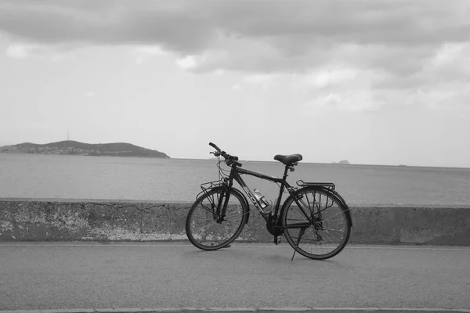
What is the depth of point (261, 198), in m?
6.520
